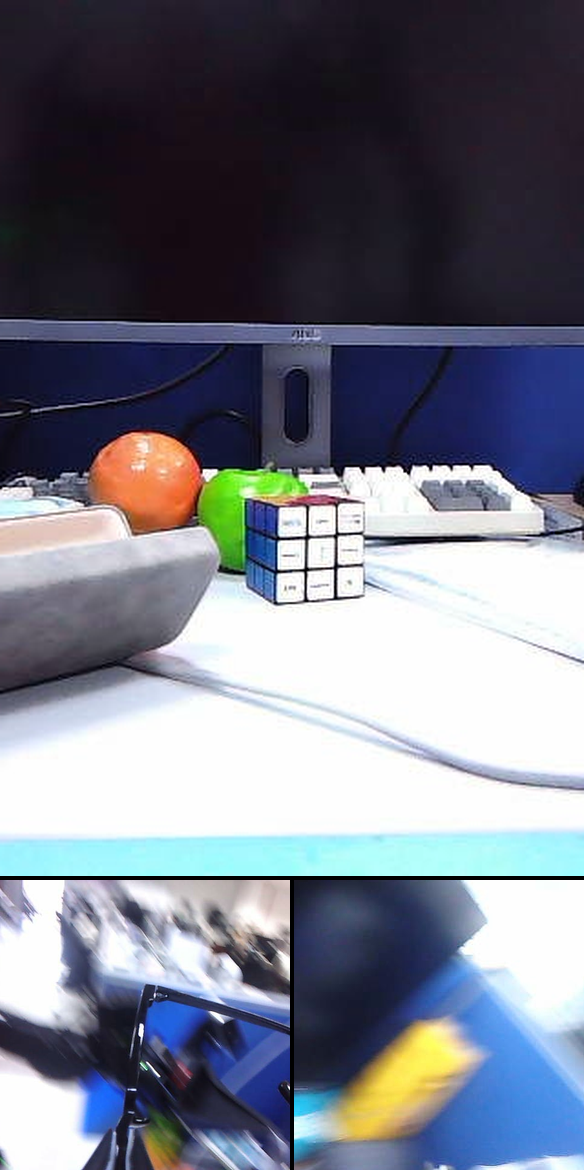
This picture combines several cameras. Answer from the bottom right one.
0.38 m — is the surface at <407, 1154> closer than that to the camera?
no
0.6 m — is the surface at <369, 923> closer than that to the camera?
yes
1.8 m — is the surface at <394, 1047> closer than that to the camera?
yes
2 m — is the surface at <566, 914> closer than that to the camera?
no
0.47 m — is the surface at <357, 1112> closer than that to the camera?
no
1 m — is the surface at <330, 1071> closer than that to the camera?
yes
